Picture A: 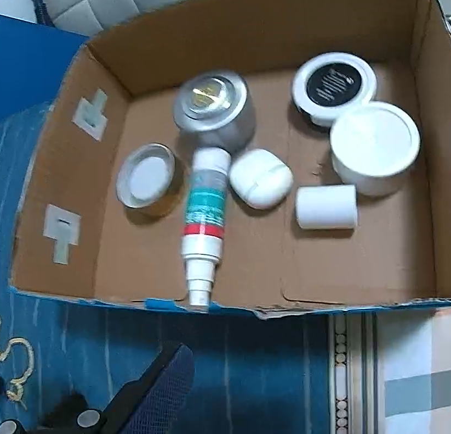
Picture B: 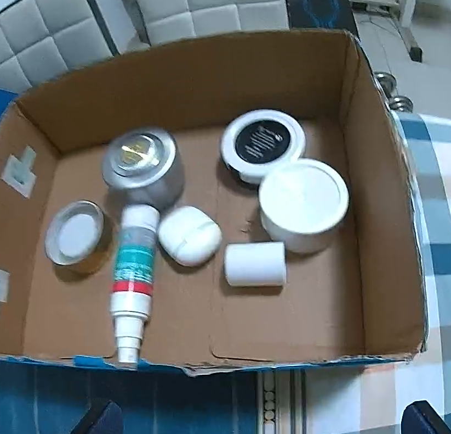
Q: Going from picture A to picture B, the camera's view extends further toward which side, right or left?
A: Right.
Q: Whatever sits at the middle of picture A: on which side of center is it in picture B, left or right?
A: Left.
